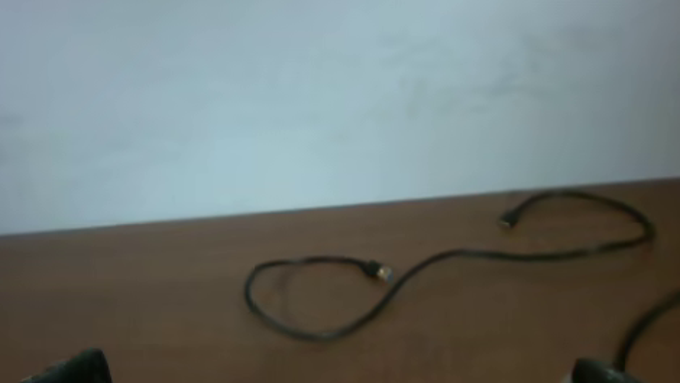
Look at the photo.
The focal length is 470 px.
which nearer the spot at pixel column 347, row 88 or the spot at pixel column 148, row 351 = spot at pixel column 148, row 351
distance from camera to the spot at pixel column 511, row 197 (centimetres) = 59.4
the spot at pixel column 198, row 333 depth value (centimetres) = 44.2
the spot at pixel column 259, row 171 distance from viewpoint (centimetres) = 63.3
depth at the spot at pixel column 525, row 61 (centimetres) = 53.9
